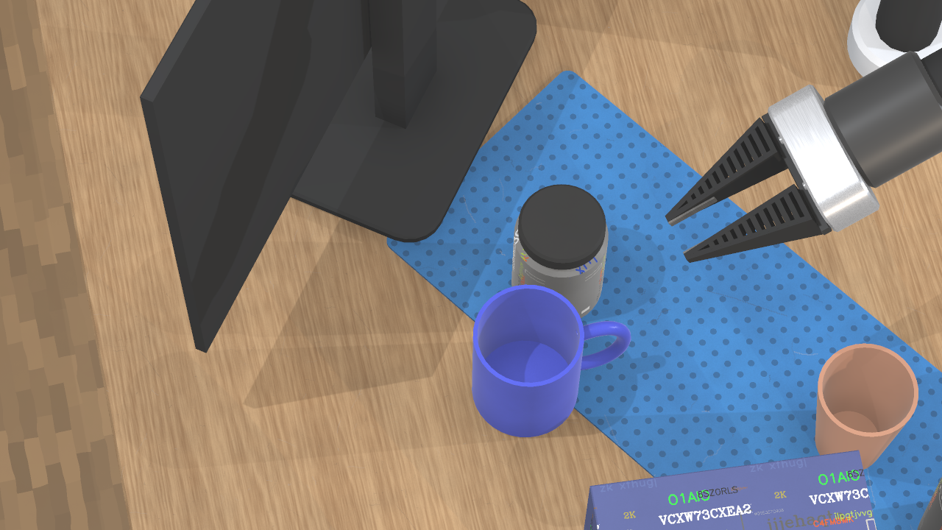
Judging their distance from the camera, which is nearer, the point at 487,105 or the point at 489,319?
the point at 489,319

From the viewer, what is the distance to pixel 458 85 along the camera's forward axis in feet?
6.387

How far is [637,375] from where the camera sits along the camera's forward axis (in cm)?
186.0

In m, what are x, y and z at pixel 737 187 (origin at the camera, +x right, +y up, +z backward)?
(0.165, 0.048, -1.616)

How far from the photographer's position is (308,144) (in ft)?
5.865

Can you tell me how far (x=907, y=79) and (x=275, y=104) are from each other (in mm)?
401

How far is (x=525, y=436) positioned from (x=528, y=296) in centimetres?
10.8

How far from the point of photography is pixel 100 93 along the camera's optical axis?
1.956m

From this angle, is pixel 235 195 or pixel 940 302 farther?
pixel 940 302

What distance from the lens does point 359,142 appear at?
1.926 meters

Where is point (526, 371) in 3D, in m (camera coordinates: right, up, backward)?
(0.040, -0.076, -1.856)

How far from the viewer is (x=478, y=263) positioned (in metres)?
1.896

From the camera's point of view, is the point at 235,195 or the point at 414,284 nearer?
the point at 235,195

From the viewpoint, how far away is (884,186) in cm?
192.8

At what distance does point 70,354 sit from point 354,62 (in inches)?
32.30

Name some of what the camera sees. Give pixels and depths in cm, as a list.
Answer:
- jar (561, 244): 178.6 cm
- mug (532, 352): 186.2 cm

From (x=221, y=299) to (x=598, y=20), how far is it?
422 millimetres

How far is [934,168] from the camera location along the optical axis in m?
1.934
